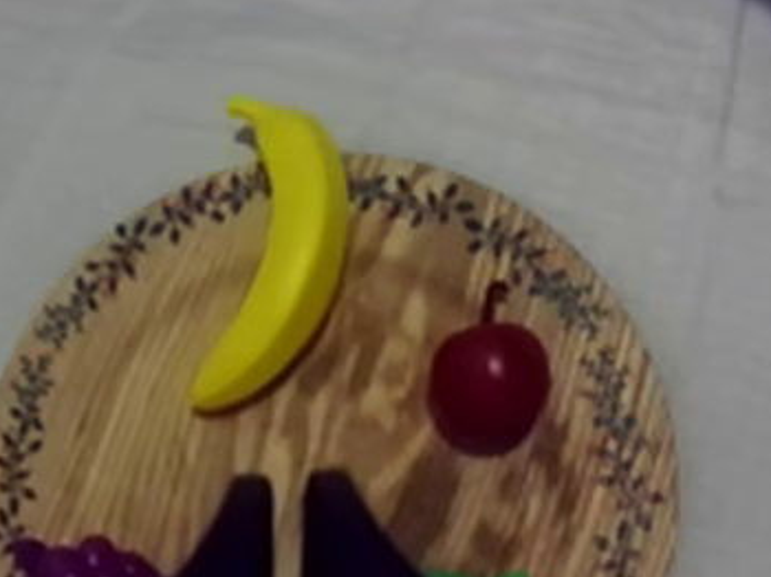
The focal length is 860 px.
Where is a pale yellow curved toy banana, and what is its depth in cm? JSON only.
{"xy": [298, 274], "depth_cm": 37.8}
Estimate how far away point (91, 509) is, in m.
0.40
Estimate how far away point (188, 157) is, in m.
0.46
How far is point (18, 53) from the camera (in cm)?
51.8
